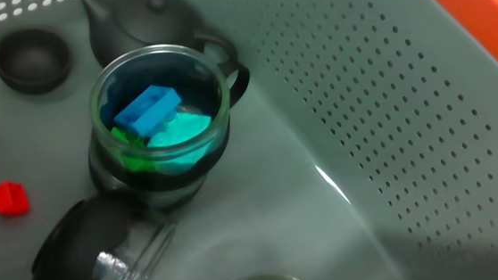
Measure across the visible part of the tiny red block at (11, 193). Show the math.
Actual size: about 2.1 cm
Edge pixels: (11, 181), (11, 217)
Size in the image = 217 - 181 = 36 px
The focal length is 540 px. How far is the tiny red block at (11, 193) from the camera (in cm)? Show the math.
Depth = focal length * actual size / size in the image = 540 * 2.1 / 36 = 31.5 cm
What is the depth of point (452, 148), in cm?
30.8
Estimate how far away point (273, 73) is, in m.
0.403
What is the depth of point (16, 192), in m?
0.324
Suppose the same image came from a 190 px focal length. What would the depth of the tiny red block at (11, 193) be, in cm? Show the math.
Depth = focal length * actual size / size in the image = 190 * 2.1 / 36 = 11.1 cm
